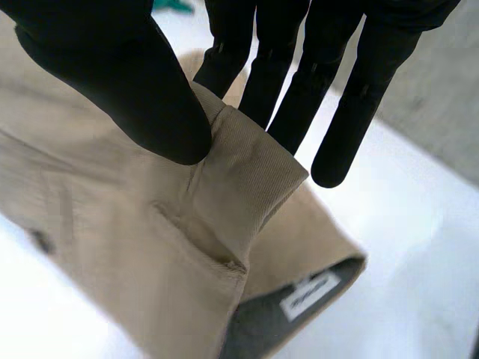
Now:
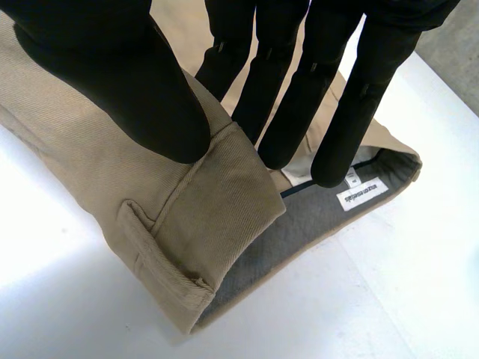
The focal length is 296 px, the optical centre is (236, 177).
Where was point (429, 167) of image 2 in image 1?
[344, 198]
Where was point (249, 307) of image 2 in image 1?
out of view
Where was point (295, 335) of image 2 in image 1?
out of view
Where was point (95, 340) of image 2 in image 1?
out of view
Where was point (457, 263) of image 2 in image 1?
[377, 292]
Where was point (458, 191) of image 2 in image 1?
[374, 215]
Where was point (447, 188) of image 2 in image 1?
[364, 214]
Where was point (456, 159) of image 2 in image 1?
[371, 182]
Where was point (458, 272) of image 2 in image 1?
[379, 301]
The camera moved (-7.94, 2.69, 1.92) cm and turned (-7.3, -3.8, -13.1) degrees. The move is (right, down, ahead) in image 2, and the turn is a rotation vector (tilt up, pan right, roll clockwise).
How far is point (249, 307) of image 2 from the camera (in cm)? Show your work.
Match in image 1: out of view, so can't triangulate
Depth ≈ 18.3 cm
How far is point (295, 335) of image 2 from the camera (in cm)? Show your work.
Match in image 1: out of view, so can't triangulate
Depth ≈ 18.5 cm
